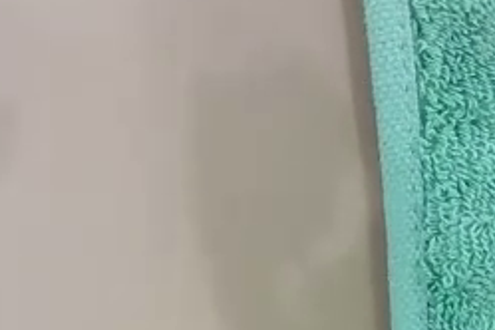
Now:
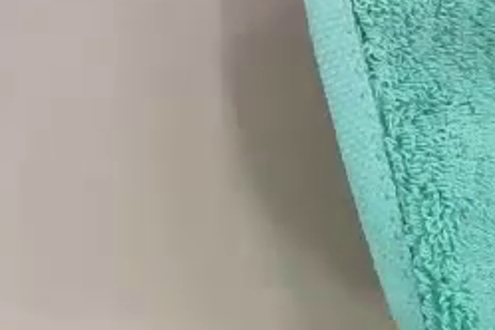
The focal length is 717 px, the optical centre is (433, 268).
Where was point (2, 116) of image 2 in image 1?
[37, 129]
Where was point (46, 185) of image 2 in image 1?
[83, 206]
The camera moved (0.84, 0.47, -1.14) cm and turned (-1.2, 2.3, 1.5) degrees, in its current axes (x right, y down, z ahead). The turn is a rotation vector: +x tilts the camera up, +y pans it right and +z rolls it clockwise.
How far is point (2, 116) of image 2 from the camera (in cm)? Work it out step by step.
Match in image 1: (37, 129)
Lens distortion: too large to triangulate
Depth by eye ≈ 12.9 cm
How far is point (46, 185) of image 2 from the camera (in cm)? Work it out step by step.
Match in image 1: (83, 206)
Lens distortion: too large to triangulate
Depth by eye ≈ 13.6 cm
